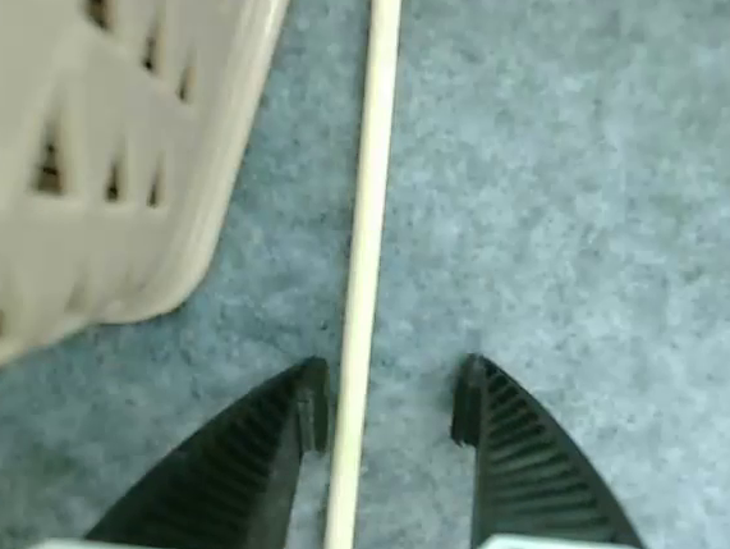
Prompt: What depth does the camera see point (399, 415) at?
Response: Looks like 0.114 metres.

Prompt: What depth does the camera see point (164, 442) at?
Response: Looks like 0.113 metres.

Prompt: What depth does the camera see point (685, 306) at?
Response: Looks like 0.114 metres.

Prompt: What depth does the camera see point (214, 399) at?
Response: Looks like 0.112 metres.

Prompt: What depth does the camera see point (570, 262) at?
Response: Looks like 0.112 metres.

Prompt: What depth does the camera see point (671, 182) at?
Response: Looks like 0.110 metres.

